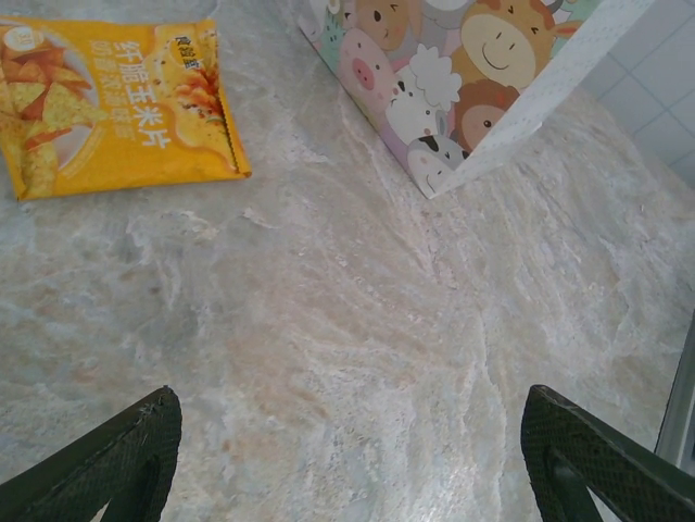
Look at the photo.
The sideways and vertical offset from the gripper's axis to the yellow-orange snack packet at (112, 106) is 5.7 inches to the left and 1.6 inches up.
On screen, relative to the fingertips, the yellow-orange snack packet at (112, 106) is higher.
